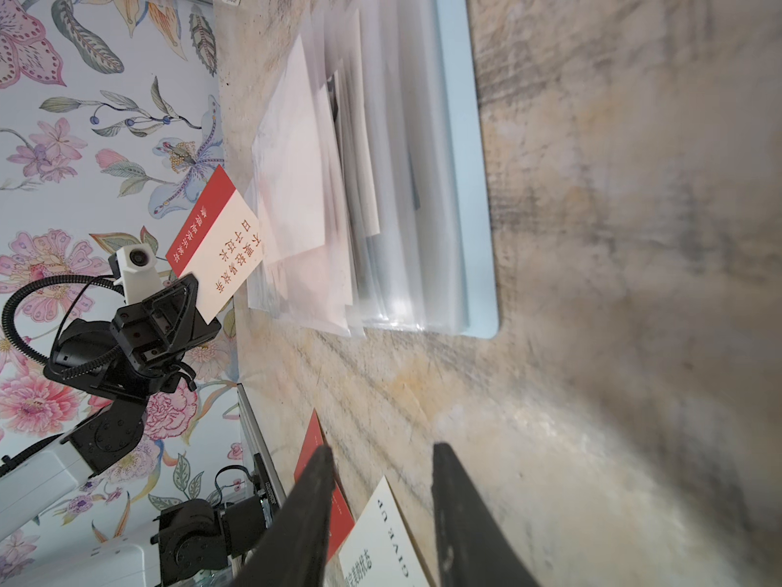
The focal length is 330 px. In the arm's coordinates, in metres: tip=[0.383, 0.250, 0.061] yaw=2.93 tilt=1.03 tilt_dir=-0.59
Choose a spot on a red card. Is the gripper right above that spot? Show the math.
Red card: pixel (341, 518)
Going straight down, the gripper lands at: (496, 417)
Offset right in the picture ≈ -0.145 m
Offset up in the picture ≈ -0.151 m
Picture right, in the arm's axes = (cos(yaw), sin(yaw)) = (cos(2.93), sin(2.93)) = (-0.978, 0.210)
Picture up, in the arm's axes = (-sin(yaw), cos(yaw)) = (-0.210, -0.978)
Move = offset right × picture right + offset up × picture up = -0.145 × (-0.978, 0.210) + (-0.151) × (-0.210, -0.978) = (0.174, 0.117) m
Target = tip + move = (0.383, 0.250) + (0.174, 0.117) = (0.557, 0.367) m
Length of the move = √(0.174² + 0.117²) = 0.210 m
Lined up (within 0.02 m)? 0.210 ≥ 0.02, so no
